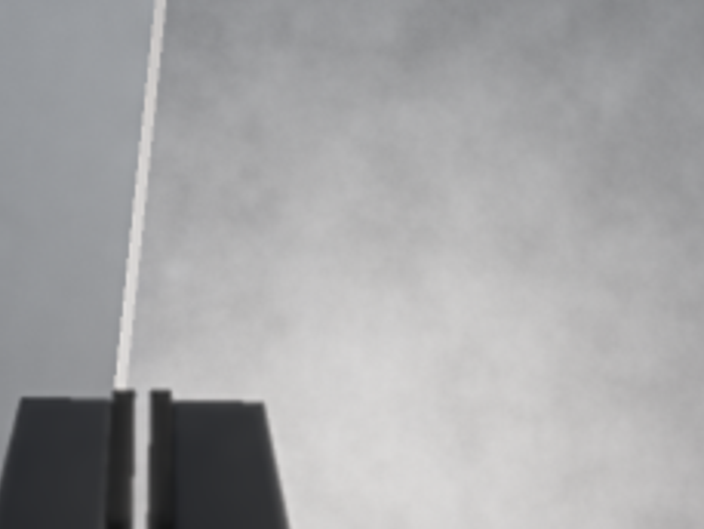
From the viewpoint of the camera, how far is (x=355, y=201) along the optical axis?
3.548 ft

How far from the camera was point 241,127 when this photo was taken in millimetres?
1070

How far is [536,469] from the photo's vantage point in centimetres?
108.1

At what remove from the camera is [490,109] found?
111.6 centimetres

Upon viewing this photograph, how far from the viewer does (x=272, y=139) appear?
3.524ft

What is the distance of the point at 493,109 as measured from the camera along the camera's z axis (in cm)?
111.7
